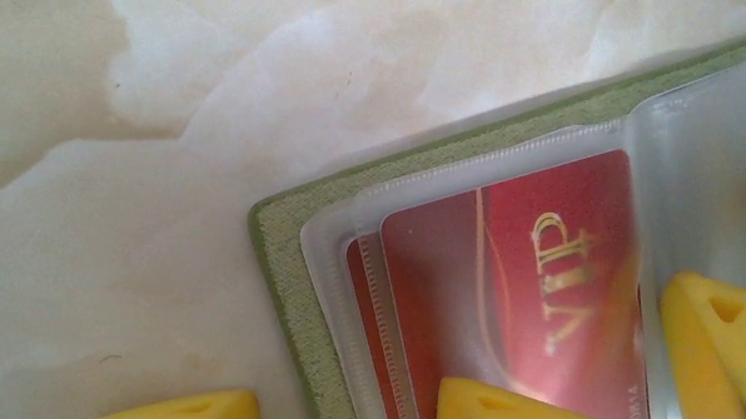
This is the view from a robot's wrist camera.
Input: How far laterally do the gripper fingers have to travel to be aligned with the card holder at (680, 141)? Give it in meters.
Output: Maybe 0.079m to the right.
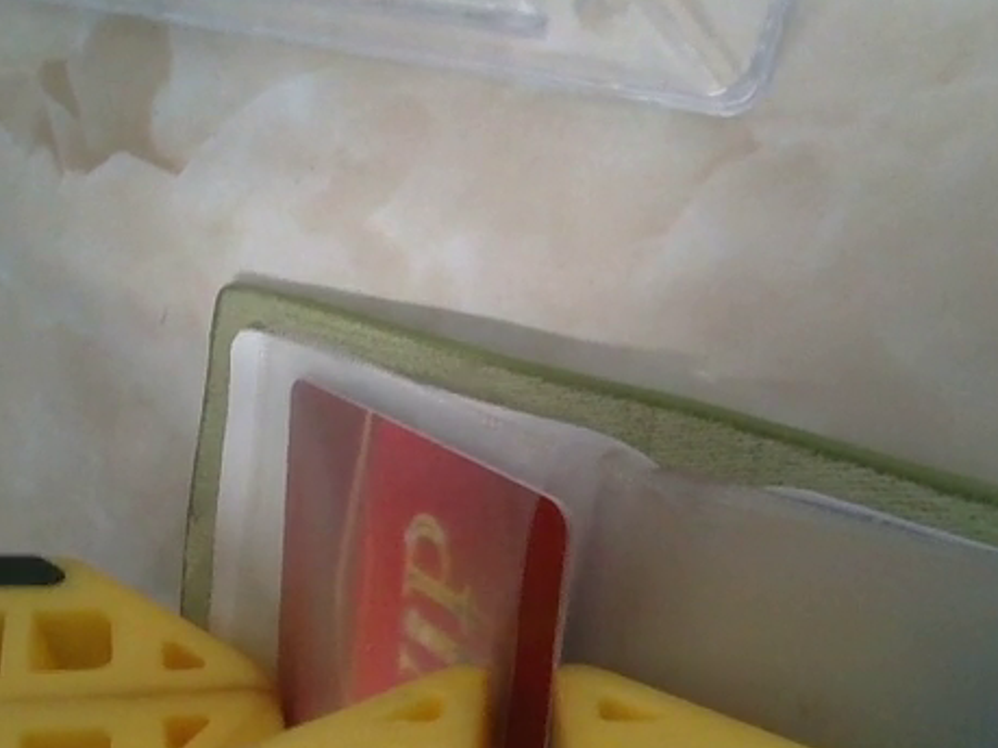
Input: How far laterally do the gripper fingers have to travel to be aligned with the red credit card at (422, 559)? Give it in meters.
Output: Maybe 0.012m to the left.
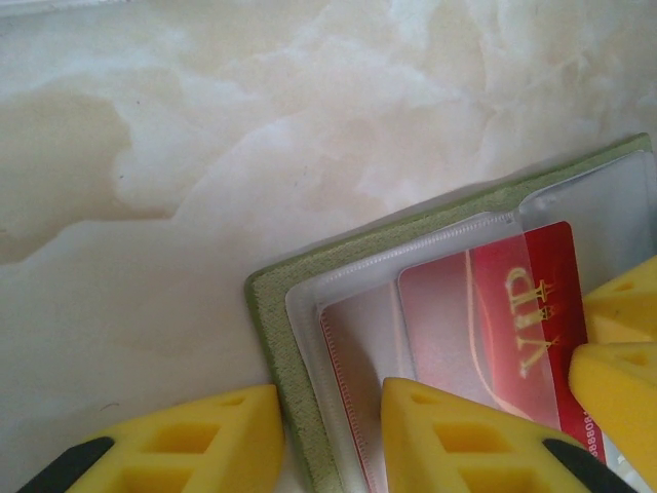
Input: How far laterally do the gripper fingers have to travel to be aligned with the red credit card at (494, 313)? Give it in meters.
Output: Maybe 0.046m to the right.
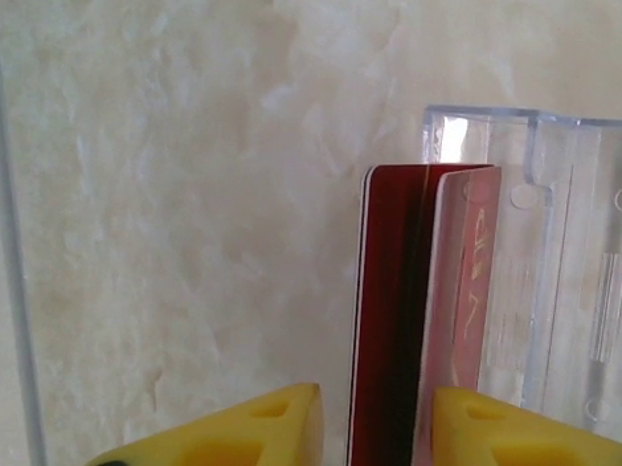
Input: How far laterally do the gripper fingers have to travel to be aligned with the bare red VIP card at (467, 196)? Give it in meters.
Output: Maybe 0.019m to the right.
